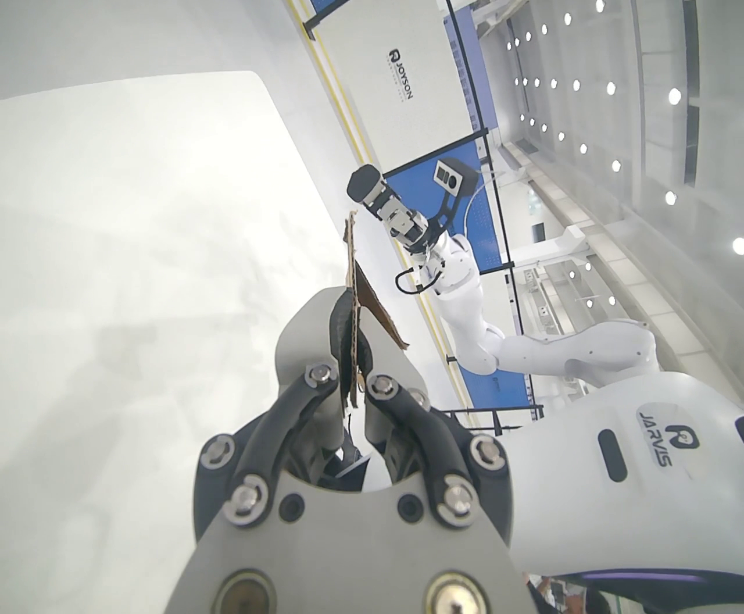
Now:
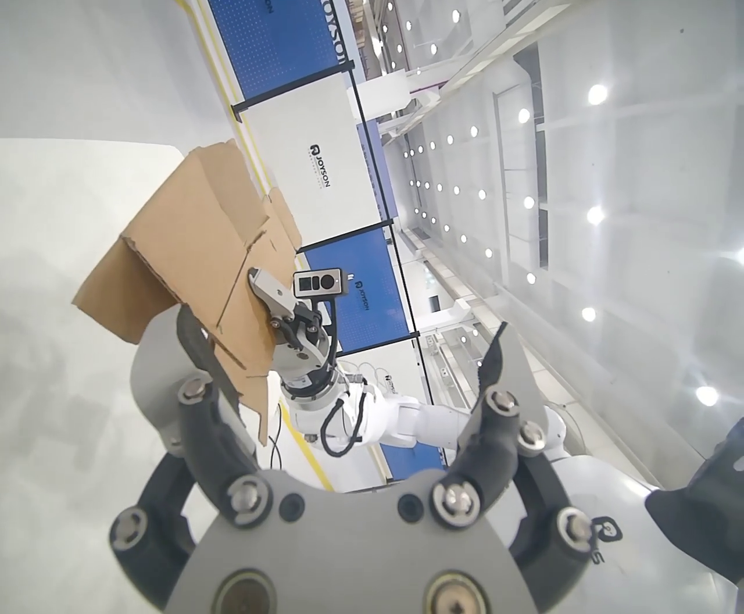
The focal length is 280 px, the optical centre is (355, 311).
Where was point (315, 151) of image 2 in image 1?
[394, 57]
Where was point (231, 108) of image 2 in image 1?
[303, 25]
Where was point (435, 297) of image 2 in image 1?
[539, 226]
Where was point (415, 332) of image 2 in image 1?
[509, 263]
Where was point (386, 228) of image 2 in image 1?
[479, 141]
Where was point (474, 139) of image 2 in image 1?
[600, 16]
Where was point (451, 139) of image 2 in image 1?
[570, 18]
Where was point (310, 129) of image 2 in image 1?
[389, 32]
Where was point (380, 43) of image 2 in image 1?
out of view
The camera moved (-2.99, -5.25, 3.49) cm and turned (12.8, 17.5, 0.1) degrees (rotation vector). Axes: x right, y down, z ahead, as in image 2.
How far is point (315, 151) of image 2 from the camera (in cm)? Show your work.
Match in image 1: (394, 57)
Lens distortion: too large to triangulate
Depth ≈ 267.3 cm
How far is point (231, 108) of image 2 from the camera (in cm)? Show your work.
Match in image 1: (303, 25)
Lens distortion: too large to triangulate
Depth ≈ 249.8 cm
